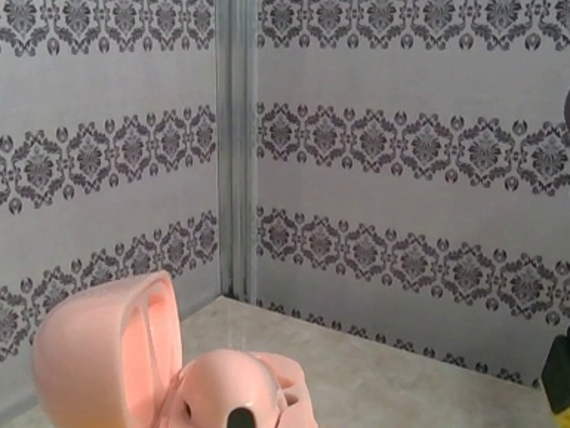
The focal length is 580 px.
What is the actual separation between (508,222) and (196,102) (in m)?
0.37

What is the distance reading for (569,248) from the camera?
0.58 m

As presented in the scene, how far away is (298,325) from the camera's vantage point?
670 mm

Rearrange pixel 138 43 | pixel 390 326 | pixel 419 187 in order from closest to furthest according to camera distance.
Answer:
pixel 138 43
pixel 419 187
pixel 390 326

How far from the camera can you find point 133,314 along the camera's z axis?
78 mm

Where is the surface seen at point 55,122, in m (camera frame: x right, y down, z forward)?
(-0.211, -0.085, 0.526)

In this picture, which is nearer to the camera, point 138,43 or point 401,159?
point 138,43

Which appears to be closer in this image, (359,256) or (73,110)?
(73,110)

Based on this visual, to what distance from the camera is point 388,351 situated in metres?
0.62

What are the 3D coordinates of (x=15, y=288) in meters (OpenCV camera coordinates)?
(-0.247, 0.068, 0.513)

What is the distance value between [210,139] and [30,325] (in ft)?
1.03

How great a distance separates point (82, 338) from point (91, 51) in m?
0.54

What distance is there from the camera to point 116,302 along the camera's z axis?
0.07 meters

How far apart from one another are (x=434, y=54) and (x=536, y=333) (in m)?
0.31

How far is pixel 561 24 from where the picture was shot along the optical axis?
545 millimetres

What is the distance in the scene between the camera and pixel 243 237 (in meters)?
0.77

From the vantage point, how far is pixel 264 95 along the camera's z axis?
721 mm

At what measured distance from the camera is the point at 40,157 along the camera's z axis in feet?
1.70

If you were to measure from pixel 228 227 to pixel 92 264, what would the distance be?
8.72 inches

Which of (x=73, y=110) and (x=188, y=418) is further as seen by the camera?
(x=73, y=110)

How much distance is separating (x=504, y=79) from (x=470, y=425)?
0.32 metres

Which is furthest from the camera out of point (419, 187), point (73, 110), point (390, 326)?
point (390, 326)

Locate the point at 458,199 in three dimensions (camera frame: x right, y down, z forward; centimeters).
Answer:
(18.1, -1.5, 63.0)
